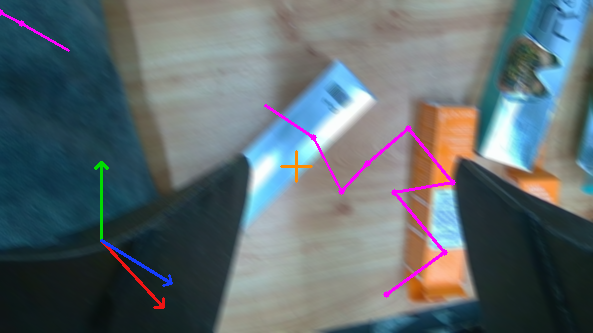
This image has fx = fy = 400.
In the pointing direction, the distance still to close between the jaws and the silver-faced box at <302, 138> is 89 millimetres.
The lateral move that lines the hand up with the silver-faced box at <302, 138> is 37 millimetres to the left.
